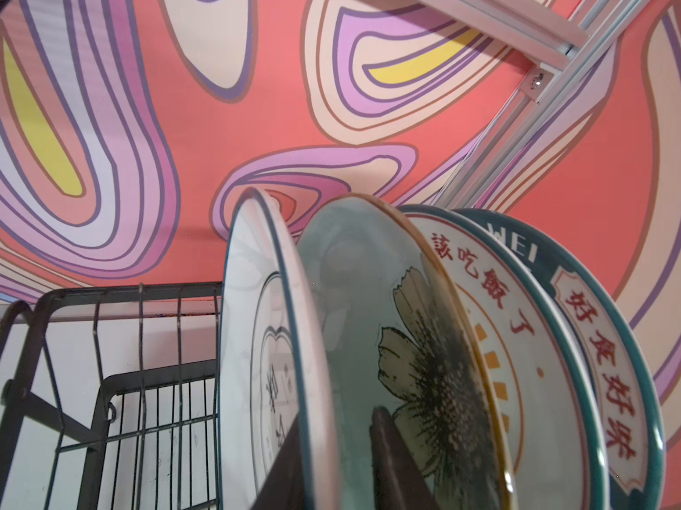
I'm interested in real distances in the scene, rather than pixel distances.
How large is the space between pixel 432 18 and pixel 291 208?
0.245 meters

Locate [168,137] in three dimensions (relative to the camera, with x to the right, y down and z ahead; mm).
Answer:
(-172, -110, 297)

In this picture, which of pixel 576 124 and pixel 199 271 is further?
pixel 199 271

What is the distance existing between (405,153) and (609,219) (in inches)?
8.42

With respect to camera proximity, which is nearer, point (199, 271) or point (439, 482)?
point (439, 482)

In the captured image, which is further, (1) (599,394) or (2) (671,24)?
(2) (671,24)

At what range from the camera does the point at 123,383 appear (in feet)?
1.097

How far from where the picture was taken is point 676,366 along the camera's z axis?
8.97 inches

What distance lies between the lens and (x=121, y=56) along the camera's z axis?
24.1 cm

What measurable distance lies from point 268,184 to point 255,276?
0.230m

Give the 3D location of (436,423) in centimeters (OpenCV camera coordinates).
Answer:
(3.4, 5.7, 10.6)

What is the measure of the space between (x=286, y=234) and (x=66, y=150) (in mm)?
330

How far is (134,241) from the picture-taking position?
0.382 metres

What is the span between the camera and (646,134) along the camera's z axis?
0.253 meters

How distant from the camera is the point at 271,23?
246mm

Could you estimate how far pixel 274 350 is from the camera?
0.153m

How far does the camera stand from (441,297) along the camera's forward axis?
9.7 centimetres

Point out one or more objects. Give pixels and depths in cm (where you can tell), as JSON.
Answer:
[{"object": "black dish rack", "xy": [64, 416]}, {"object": "orange-sunburst plate", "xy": [503, 335], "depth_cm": 13.5}, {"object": "dark-rimmed lettered plate", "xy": [608, 358], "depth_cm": 12.7}, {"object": "pale green flower plate", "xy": [389, 335]}]
